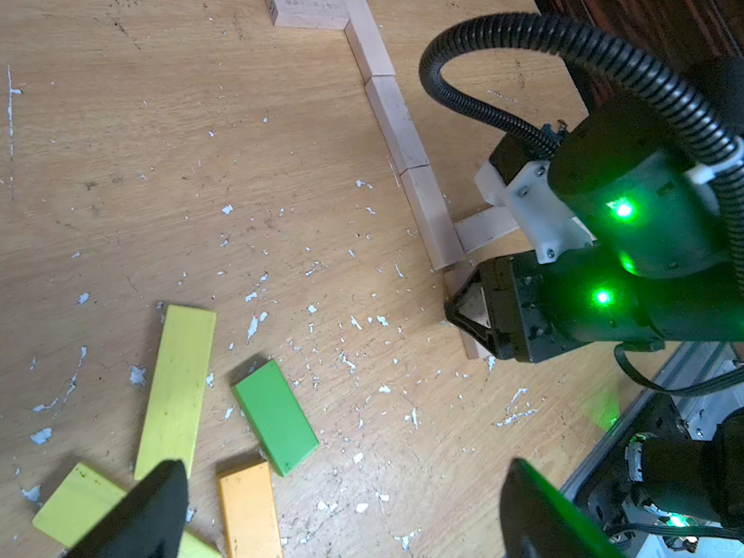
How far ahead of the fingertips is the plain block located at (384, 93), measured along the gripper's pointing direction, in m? ~0.326 m
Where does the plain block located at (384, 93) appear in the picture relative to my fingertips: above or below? Above
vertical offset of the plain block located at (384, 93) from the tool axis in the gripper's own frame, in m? 0.060 m up
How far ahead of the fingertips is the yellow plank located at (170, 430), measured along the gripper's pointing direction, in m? ~0.088 m
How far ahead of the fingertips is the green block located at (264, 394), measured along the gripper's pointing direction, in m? ~0.115 m
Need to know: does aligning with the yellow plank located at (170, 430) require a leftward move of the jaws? Yep
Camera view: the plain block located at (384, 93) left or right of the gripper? Right
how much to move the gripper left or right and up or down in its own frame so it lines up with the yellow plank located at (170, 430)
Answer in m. 0.092 m to the left, then 0.086 m down
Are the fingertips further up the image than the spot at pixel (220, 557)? Yep
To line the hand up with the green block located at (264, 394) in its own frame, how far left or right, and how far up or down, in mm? 44 mm to the left, then 88 mm down
